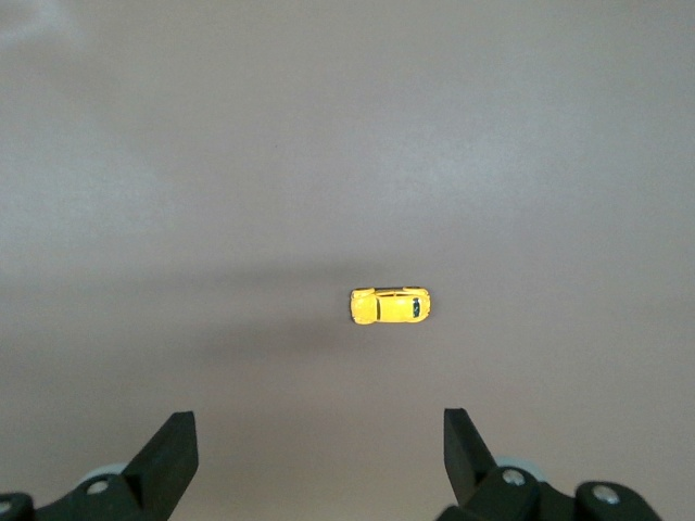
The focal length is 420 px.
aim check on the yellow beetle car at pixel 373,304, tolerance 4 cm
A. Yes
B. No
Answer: B
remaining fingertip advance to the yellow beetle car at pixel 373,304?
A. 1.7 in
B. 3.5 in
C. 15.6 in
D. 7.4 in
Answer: C
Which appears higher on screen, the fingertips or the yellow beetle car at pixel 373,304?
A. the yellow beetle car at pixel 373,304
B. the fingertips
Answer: A
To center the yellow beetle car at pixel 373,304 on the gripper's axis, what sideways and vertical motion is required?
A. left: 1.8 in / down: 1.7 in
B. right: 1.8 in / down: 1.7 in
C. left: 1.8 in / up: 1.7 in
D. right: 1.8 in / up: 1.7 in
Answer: B
